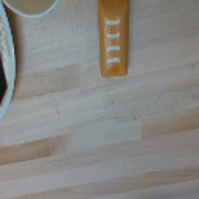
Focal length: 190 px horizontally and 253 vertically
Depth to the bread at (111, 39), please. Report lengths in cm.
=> 30.3 centimeters.
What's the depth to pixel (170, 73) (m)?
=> 0.349 meters.
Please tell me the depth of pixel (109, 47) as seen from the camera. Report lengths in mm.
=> 308 millimeters.
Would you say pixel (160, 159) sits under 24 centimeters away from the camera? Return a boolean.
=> False
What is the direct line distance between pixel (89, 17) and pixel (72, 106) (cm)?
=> 13.0 centimeters.
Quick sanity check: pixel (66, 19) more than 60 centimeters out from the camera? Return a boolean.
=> False
